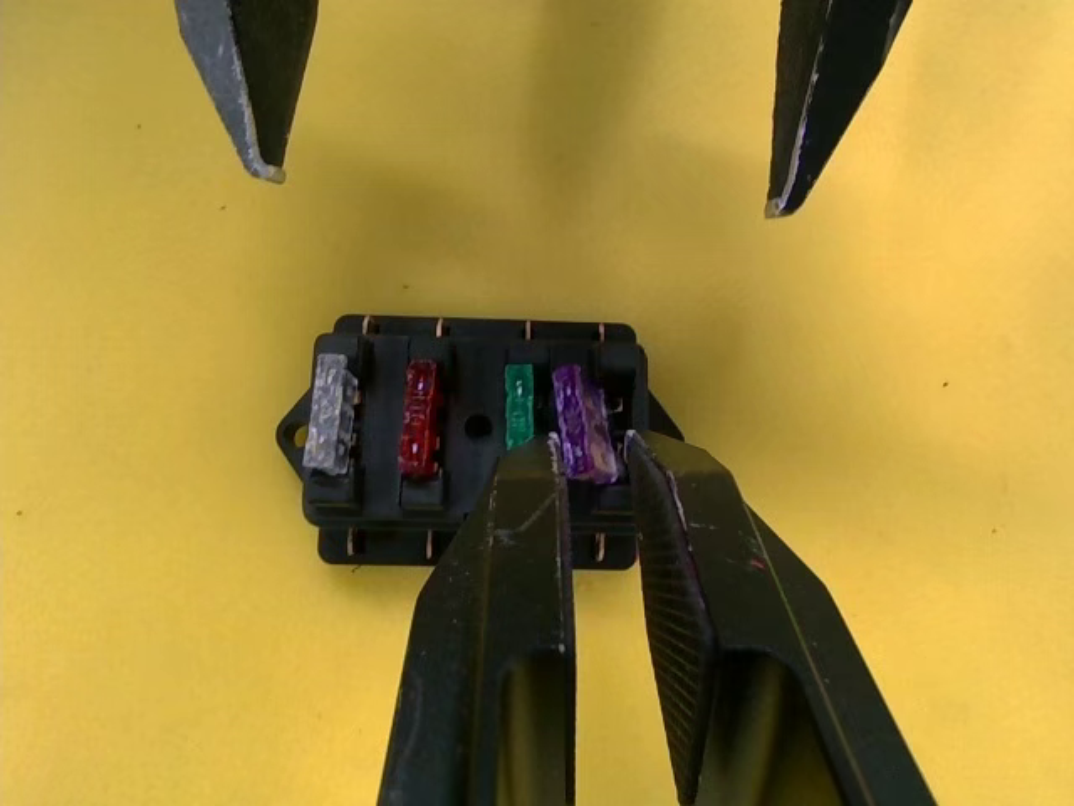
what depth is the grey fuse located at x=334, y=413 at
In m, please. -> 0.116
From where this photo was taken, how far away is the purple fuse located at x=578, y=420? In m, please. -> 0.119
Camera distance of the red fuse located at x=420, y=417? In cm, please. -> 12.1
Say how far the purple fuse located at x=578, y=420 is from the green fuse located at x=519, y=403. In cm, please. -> 1.2
